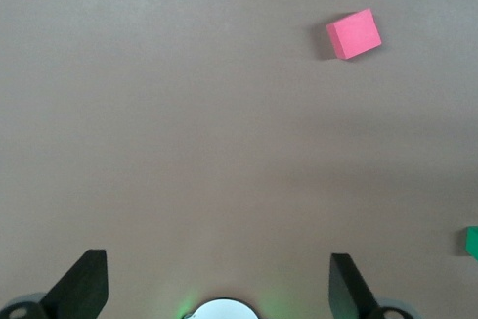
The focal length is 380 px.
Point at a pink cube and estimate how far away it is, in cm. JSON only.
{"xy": [353, 33], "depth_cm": 58.2}
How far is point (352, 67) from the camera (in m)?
0.652
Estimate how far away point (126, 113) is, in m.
0.680
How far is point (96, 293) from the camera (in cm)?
14.1
